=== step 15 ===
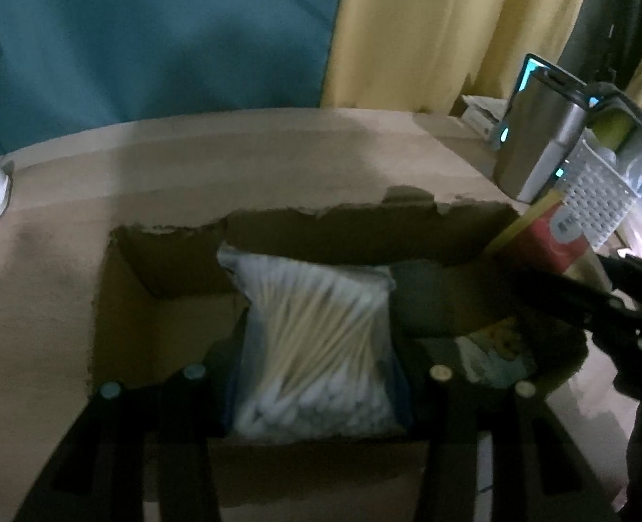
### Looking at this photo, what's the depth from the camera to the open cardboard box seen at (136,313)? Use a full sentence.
The distance between the lens and the open cardboard box seen at (136,313) is 5.5 inches.

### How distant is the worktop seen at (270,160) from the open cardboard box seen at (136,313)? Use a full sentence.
From the open cardboard box seen at (136,313) to the worktop seen at (270,160) it is 8.2 inches.

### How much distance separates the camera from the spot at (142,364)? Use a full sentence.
The camera sees the spot at (142,364) at a depth of 5.3 inches.

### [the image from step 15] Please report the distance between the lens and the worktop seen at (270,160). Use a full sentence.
In camera coordinates, the worktop seen at (270,160) has a depth of 11.4 inches.

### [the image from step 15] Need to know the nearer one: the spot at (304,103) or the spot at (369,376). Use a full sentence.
Comparing how far the spot at (304,103) and the spot at (369,376) are from the camera, the nearer is the spot at (369,376).

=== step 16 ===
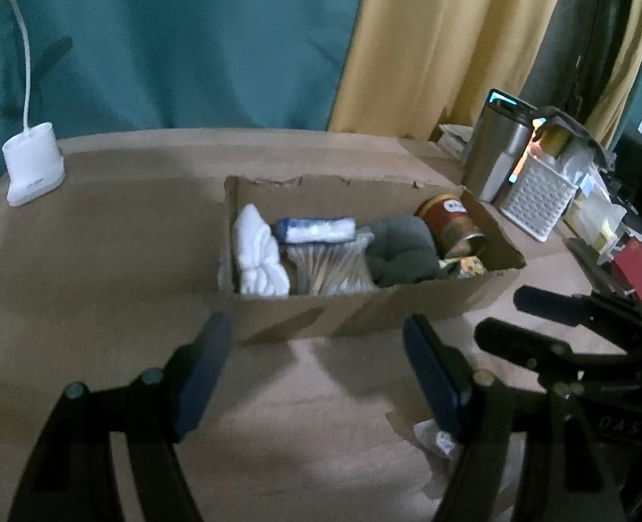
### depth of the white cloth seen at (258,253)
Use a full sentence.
In this image, the depth of the white cloth seen at (258,253) is roughly 8.1 inches.

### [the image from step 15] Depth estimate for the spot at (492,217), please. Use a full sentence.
In camera coordinates, the spot at (492,217) has a depth of 7.2 inches.

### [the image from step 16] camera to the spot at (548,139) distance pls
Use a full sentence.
Looking through the camera, the spot at (548,139) is about 12.9 inches away.

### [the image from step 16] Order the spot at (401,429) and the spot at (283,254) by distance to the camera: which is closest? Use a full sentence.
Between the spot at (401,429) and the spot at (283,254), the one that comes first in depth is the spot at (401,429).

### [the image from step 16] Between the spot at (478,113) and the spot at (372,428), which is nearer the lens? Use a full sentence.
Between the spot at (372,428) and the spot at (478,113), the one that comes first in depth is the spot at (372,428).

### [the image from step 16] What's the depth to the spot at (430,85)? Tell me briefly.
The scene depth at the spot at (430,85) is 18.4 inches.

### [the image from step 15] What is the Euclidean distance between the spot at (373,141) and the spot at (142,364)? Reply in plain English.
Straight-line distance, the spot at (373,141) to the spot at (142,364): 13.2 inches.

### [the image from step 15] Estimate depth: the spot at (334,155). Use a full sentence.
From the lens, the spot at (334,155) is about 12.2 inches away.

